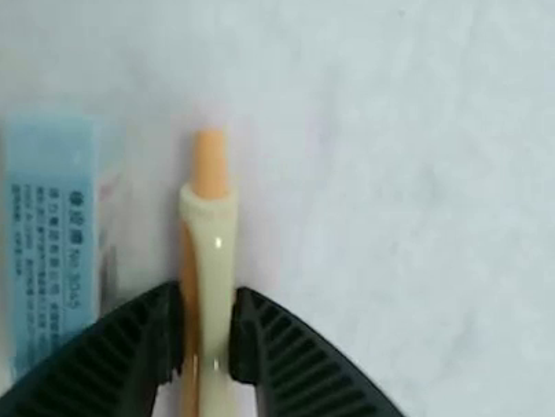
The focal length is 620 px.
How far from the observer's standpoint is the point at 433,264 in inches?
5.44

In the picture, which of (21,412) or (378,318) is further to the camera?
(378,318)

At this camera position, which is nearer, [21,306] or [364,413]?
[364,413]

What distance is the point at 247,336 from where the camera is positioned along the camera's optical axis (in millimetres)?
119

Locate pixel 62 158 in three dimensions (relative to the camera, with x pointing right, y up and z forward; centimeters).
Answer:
(-4.0, 0.9, 11.2)

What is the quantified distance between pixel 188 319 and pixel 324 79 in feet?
0.19

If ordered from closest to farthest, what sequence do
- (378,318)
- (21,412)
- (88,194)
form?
1. (21,412)
2. (88,194)
3. (378,318)

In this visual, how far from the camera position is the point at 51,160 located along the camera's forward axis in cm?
11.2

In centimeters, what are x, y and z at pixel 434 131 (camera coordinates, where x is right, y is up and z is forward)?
(3.1, 1.5, 12.7)

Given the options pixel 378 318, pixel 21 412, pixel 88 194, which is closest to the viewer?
pixel 21 412

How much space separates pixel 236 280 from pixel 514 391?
7.1 cm

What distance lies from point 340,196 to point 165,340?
4.6 cm

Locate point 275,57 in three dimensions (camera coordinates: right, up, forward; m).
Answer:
(0.000, 0.029, 0.120)

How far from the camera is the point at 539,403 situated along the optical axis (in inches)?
5.99

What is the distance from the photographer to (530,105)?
0.13m

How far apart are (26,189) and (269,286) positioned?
0.06 m

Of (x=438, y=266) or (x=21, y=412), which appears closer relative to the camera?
(x=21, y=412)

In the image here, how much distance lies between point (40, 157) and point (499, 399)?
118 mm

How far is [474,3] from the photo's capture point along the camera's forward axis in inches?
4.71

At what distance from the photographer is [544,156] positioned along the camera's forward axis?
132 mm

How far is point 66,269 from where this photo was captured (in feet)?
0.39

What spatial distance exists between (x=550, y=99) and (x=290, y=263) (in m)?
0.06

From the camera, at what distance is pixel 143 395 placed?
108 mm
